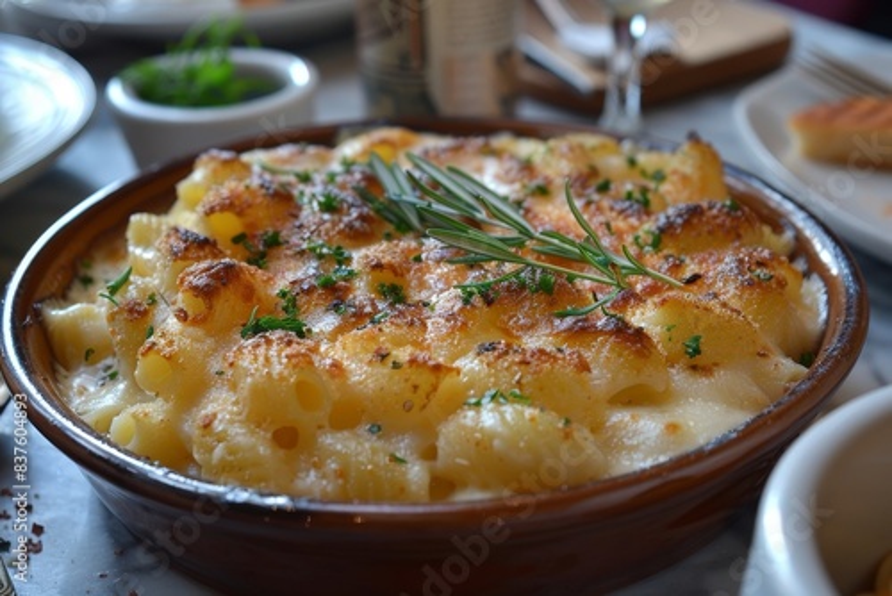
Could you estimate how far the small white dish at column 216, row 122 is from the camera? 60.9 cm
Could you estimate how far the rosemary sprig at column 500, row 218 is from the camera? 45.1 cm
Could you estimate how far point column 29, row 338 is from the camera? 43.2 cm
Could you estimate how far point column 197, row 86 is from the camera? 64.8 cm
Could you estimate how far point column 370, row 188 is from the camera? 48.3 cm
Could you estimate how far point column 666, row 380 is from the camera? 40.1 cm
